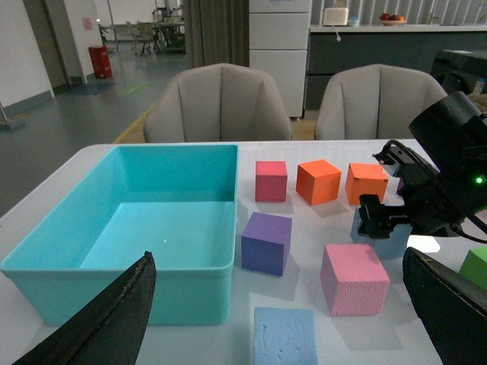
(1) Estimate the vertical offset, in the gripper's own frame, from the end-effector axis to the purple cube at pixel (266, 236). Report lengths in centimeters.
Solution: 18.7 down
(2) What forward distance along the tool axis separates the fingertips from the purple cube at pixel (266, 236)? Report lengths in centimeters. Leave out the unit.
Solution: 23.7
